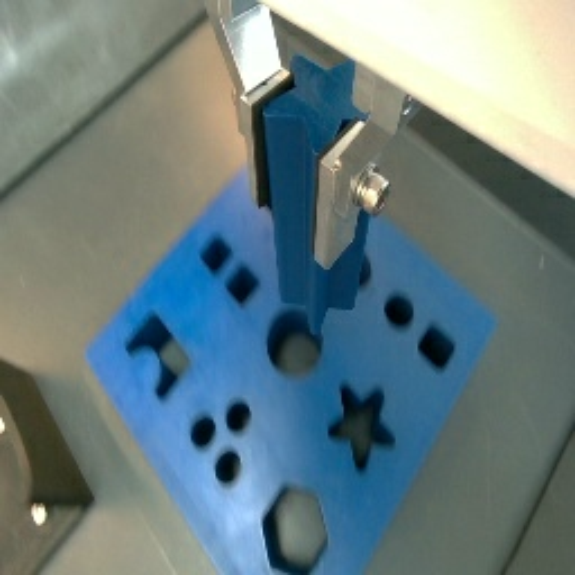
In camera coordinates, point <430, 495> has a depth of 0.27m.
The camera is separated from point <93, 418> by 0.31m.
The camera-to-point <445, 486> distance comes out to 0.27m.
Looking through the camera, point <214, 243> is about 0.31m away.
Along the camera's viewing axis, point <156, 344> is 0.31m out.
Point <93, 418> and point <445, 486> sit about 0.30m from each other.
